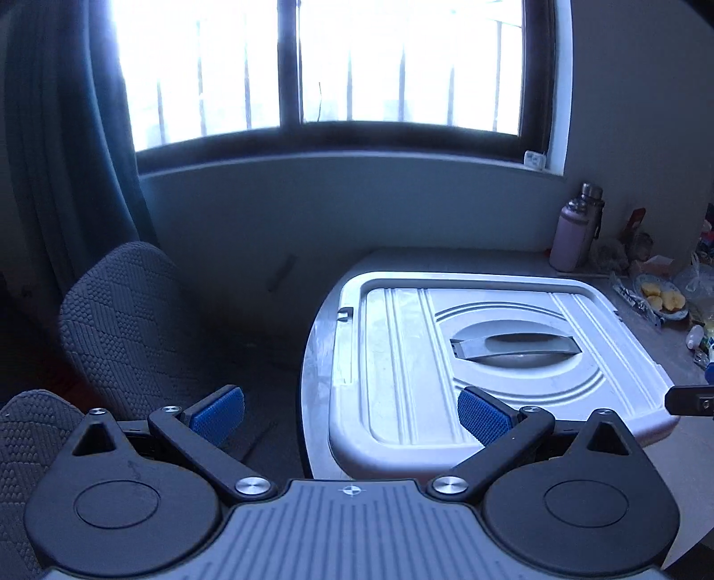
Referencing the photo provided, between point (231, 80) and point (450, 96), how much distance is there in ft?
2.018

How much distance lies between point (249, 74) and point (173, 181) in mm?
358

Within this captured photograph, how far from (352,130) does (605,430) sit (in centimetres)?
90.6

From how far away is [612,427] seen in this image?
7.1 cm

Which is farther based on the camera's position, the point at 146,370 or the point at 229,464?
the point at 146,370

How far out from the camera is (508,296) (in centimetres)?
34.5

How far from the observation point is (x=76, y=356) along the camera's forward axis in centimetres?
39.2

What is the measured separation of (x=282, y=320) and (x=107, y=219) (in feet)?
1.863

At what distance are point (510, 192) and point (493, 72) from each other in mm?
386

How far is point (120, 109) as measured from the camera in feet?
1.754

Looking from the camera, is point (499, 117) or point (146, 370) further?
point (499, 117)

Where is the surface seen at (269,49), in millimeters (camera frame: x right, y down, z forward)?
(-237, -689, 669)

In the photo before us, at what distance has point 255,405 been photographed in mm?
781

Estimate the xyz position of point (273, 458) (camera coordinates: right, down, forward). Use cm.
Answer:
(-18.5, 32.3, 66.1)

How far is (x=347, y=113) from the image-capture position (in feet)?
2.665

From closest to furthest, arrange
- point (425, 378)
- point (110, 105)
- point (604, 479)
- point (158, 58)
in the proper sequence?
point (604, 479), point (425, 378), point (110, 105), point (158, 58)

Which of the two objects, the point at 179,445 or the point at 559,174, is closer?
the point at 179,445

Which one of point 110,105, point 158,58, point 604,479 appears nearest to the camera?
point 604,479

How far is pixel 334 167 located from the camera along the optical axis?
73.9cm

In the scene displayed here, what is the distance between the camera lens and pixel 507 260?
80.8 centimetres

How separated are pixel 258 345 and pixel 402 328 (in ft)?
2.475

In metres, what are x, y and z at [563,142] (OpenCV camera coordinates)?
(0.551, -0.451, 0.701)

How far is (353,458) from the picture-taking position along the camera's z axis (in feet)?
0.588
